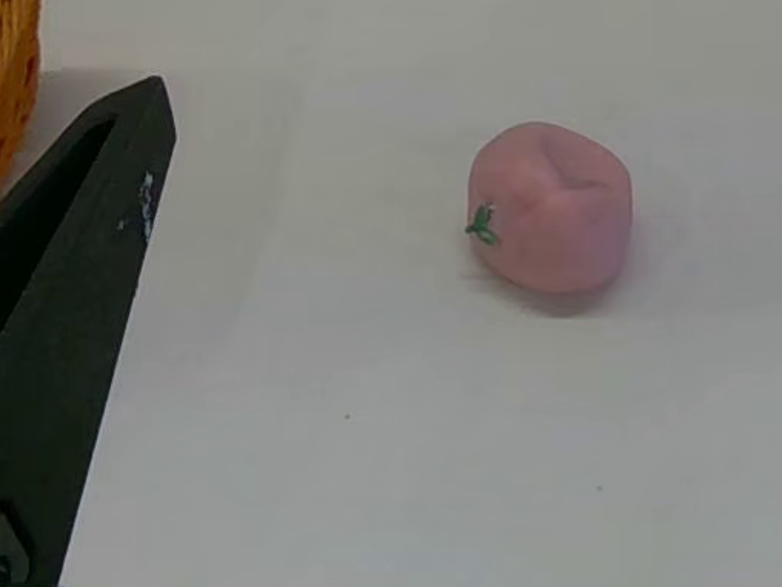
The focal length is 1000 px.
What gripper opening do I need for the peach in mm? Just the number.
54
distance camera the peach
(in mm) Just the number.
307
